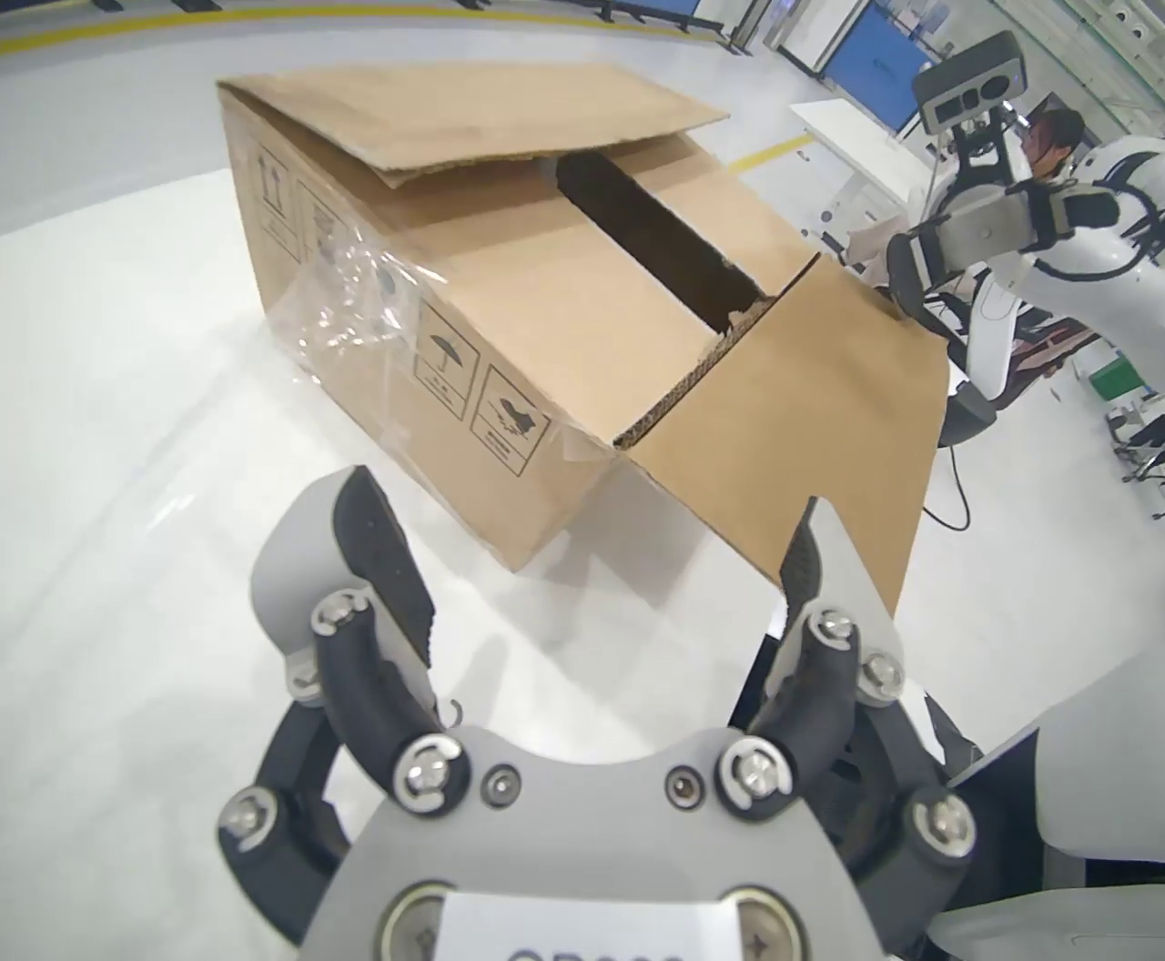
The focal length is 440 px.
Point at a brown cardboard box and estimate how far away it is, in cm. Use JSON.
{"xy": [604, 301], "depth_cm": 20.2}
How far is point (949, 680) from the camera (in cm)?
135.0
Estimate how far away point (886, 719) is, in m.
0.077
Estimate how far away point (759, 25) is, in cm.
421.3
